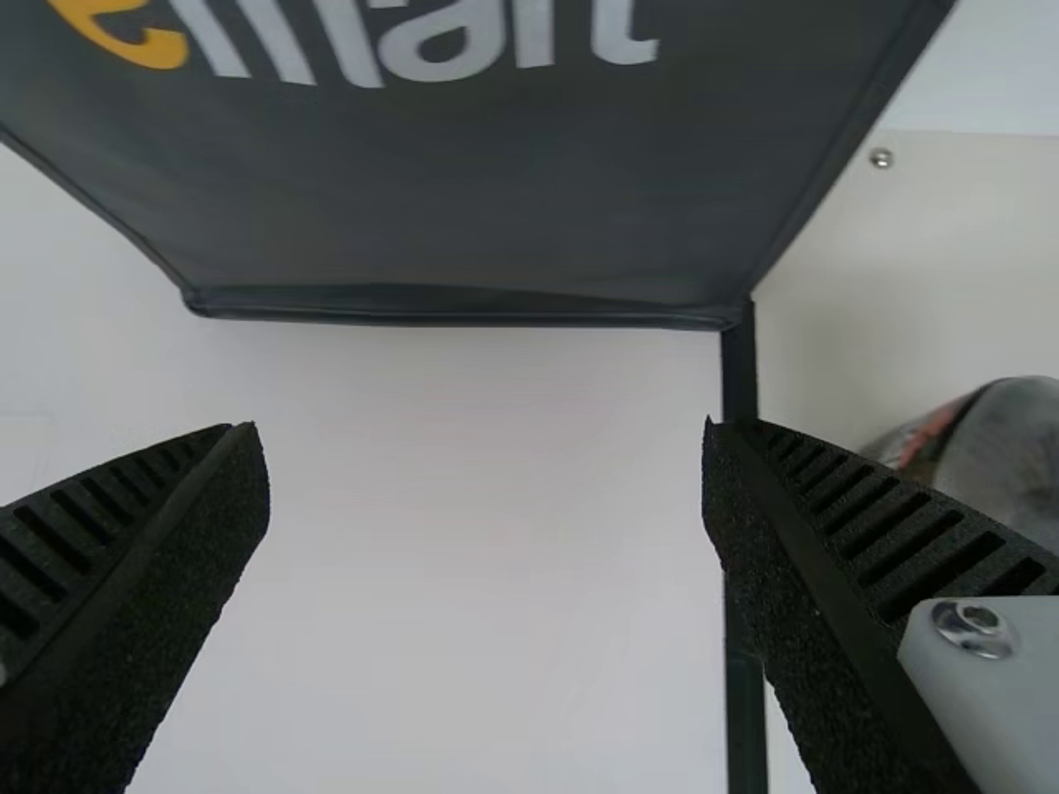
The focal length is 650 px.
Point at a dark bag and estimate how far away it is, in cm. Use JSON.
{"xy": [464, 230], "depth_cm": 25.2}
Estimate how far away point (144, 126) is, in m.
0.201
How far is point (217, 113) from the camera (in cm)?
18.8
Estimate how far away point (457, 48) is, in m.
0.158
